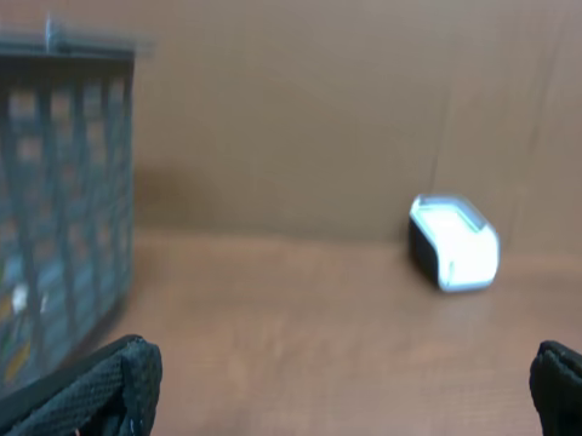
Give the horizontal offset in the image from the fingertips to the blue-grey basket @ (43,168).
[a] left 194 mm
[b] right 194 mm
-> [a]
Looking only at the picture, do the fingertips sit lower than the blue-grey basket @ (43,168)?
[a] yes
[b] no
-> [a]
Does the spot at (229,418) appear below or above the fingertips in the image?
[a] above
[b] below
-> [b]
